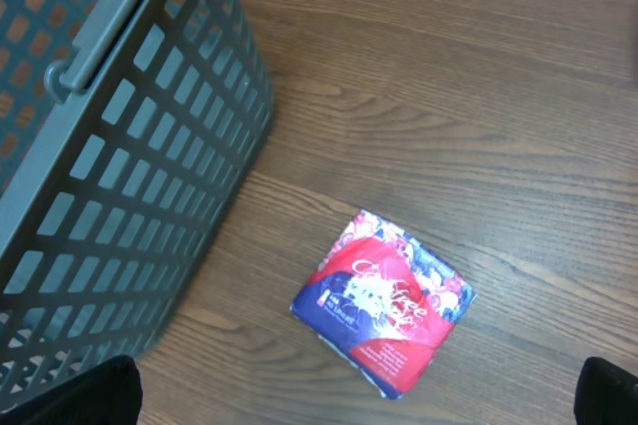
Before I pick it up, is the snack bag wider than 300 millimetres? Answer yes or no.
no
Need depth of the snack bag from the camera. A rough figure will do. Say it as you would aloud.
three hundred sixty-nine millimetres
